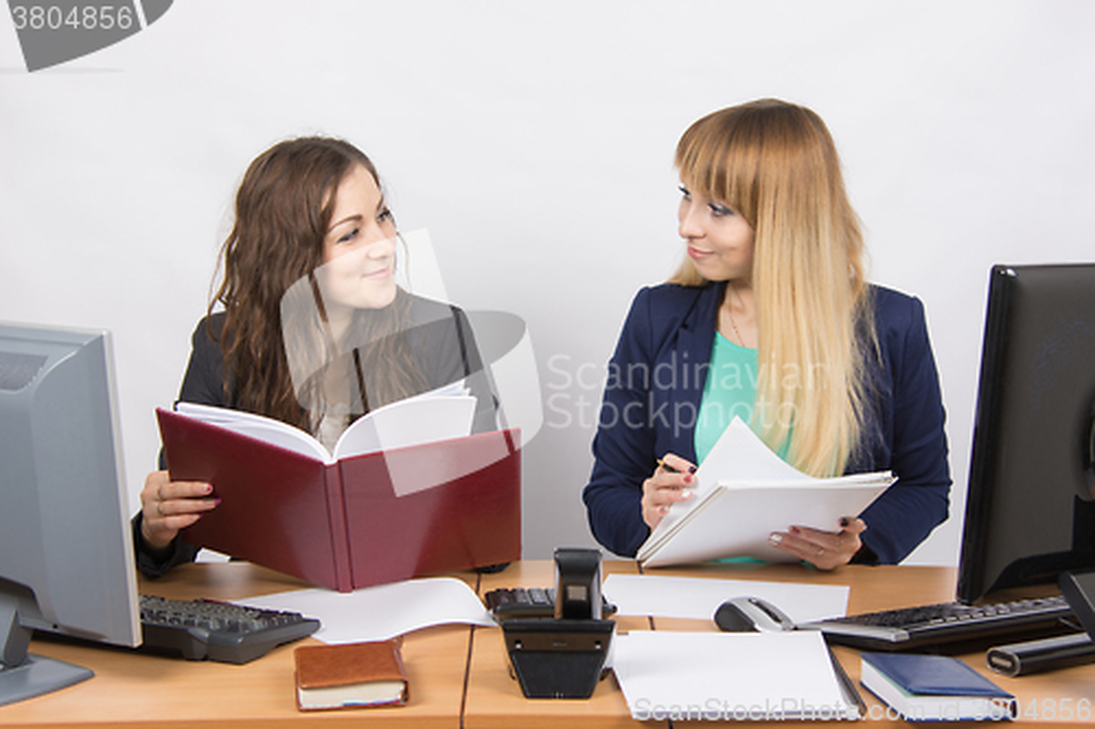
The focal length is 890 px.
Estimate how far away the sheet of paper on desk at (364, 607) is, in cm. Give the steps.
Endpoints: (238, 604), (467, 584)
Actual size ≈ 33.9 cm
Size in pixels = √((467 - 238)² + (604 - 584)²) = 230 px
Distance from the camera = focal length × actual size / size in pixels = 890 × 33.9 / 230 = 131.2 cm
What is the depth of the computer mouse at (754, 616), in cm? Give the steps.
Endpoints: (713, 619), (791, 619)
Actual size ≈ 10.7 cm
Size in pixels = 791 - 713 = 78 px
Distance from the camera = focal length × actual size / size in pixels = 890 × 10.7 / 78 = 122.1 cm
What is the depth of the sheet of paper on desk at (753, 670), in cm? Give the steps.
Endpoints: (614, 675), (845, 675)
Actual size ≈ 27.2 cm
Size in pixels = 845 - 614 = 231 px
Distance from the camera = focal length × actual size / size in pixels = 890 × 27.2 / 231 = 104.8 cm
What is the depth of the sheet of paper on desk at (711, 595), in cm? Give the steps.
Endpoints: (604, 593), (847, 605)
Actual size ≈ 37.9 cm
Size in pixels = √((847 - 604)² + (605 - 593)²) = 243 px
Distance from the camera = focal length × actual size / size in pixels = 890 × 37.9 / 243 = 138.8 cm
